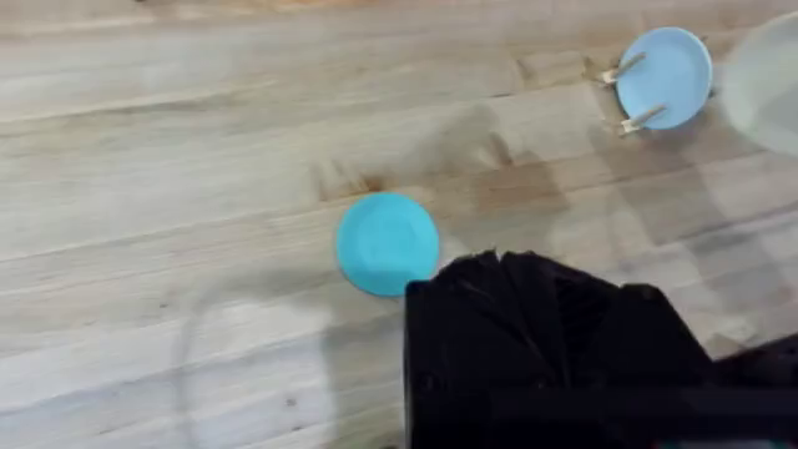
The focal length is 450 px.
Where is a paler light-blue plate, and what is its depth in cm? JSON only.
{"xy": [666, 76], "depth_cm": 52.8}
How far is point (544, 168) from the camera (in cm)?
56.2
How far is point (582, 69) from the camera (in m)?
0.59
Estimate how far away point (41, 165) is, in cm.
45.6
